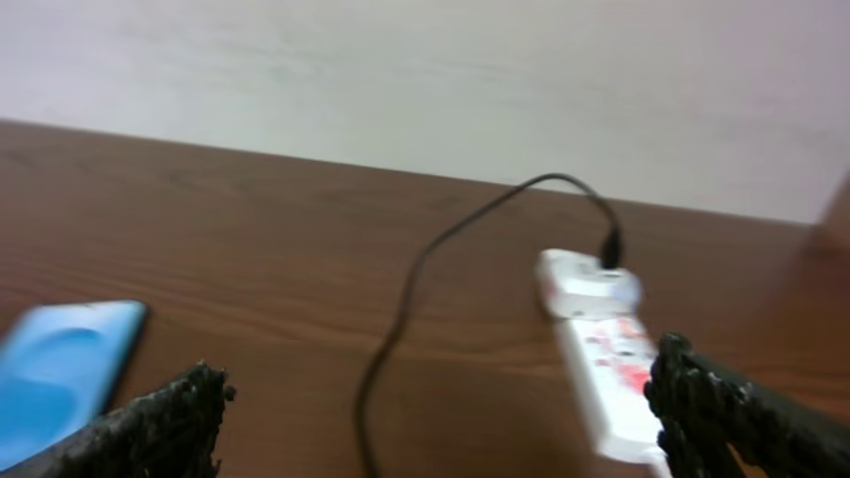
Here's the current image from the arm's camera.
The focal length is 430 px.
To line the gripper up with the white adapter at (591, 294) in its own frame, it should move 0.128 meters to the right and 0.103 meters down.
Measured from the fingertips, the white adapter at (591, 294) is 0.264 meters away.
